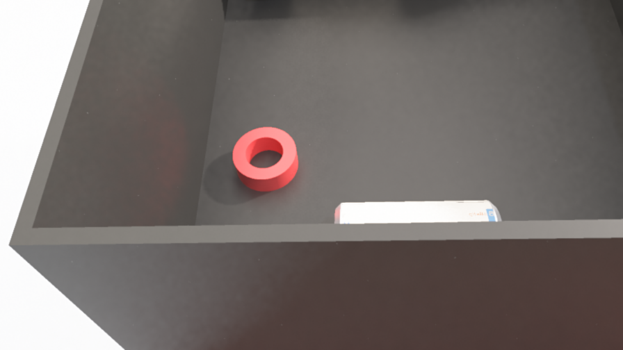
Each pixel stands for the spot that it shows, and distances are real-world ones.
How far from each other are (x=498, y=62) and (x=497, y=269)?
14.07 inches

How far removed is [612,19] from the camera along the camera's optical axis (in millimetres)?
582

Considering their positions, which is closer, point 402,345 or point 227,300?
point 227,300

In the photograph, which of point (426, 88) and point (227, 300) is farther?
point (426, 88)

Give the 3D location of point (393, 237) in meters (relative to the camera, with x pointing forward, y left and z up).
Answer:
(0.232, -0.032, -0.024)

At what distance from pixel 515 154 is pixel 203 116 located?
268 mm

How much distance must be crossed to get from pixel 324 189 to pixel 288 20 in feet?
0.679

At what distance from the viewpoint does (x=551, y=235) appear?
0.228m

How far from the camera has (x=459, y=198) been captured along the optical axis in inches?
19.20

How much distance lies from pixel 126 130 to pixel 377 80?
27.8 cm

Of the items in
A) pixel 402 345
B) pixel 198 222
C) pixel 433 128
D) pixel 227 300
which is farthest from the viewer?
pixel 433 128

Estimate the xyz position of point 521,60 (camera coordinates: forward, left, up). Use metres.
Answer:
(0.562, -0.196, 0.106)

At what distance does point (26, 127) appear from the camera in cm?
150.6

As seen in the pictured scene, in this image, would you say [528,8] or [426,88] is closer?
[426,88]

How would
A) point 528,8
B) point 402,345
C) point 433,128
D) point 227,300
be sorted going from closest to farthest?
point 227,300, point 402,345, point 433,128, point 528,8

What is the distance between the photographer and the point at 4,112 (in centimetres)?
153.8

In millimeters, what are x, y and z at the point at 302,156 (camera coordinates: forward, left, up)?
(522, 8, 16)

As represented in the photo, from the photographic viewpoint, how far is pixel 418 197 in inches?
19.33

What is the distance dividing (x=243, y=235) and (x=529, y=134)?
1.167 ft

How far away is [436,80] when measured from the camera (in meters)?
0.557

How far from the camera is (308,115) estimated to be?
54.6 cm

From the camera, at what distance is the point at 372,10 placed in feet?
2.015

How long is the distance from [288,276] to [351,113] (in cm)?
30.1
